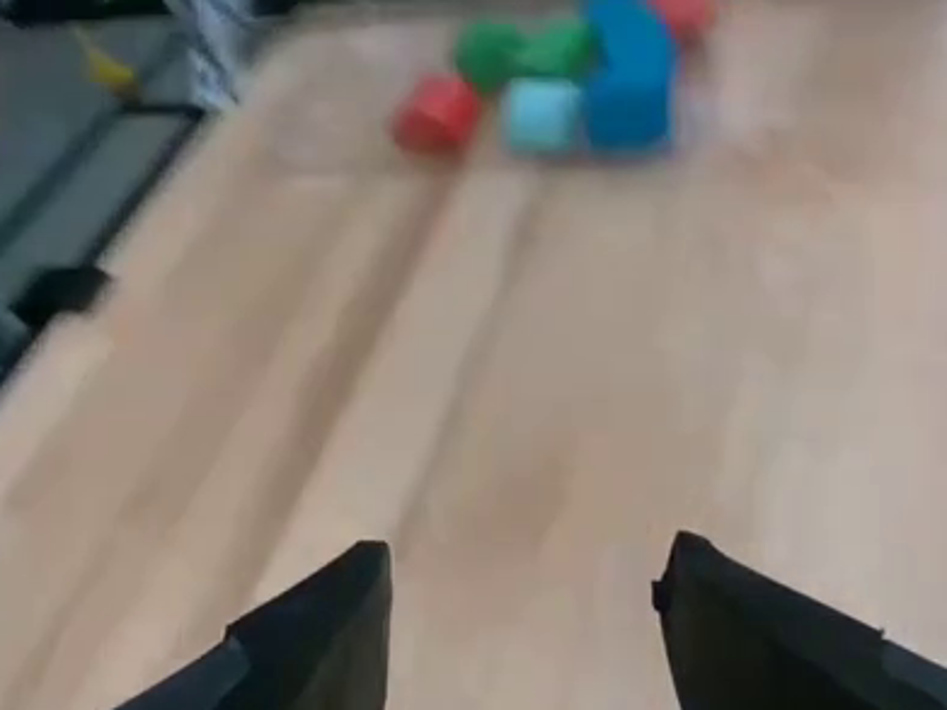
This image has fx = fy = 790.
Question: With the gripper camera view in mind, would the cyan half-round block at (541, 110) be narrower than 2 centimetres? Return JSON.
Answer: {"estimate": false}

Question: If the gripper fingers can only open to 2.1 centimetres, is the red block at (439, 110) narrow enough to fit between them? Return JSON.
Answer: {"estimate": false}

